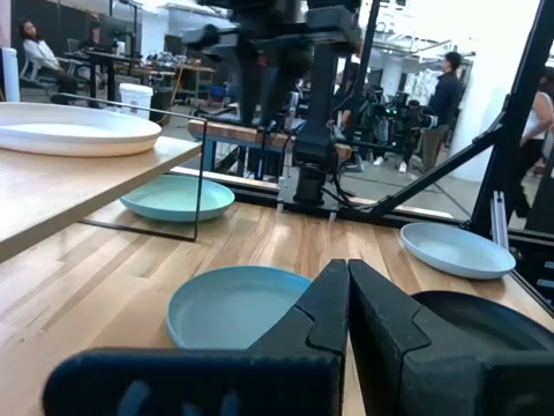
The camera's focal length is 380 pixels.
[request] Are the robot's fingers to the left of the pale blue-green plate at (x=230, y=304)?
[reply] No.
[request] If the goal is to move the gripper away from the black plate at (x=484, y=318), is the correct sideways direction left or right?
[reply] Left.
